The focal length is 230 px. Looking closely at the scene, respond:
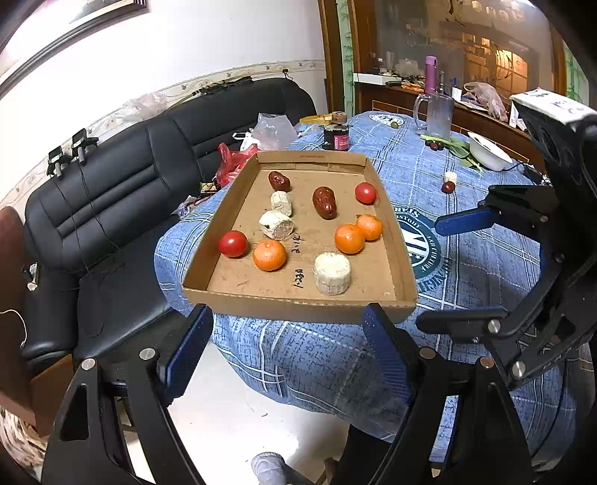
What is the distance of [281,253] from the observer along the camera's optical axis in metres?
0.23

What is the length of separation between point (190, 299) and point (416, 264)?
0.799 feet

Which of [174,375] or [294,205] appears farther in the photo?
[294,205]

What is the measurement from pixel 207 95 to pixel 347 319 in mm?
1334

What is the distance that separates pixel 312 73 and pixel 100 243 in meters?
1.81

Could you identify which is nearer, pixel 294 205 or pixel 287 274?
pixel 287 274

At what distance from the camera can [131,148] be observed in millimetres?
818

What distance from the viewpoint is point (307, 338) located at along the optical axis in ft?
0.61

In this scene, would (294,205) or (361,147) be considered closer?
(294,205)

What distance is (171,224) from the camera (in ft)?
3.13

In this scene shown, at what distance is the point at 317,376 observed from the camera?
169 mm

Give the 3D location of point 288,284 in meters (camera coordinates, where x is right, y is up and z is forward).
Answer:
(0.001, -0.040, 0.224)

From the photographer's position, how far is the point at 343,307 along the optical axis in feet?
0.55

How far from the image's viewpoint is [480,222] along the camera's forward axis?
136 millimetres

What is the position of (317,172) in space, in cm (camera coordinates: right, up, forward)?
(5.4, 12.8, 39.7)

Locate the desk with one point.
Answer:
(485, 260)

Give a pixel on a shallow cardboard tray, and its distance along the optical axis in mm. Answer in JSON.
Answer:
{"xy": [299, 308], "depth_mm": 174}

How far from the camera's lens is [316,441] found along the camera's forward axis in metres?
0.57

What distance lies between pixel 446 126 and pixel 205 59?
131.4cm
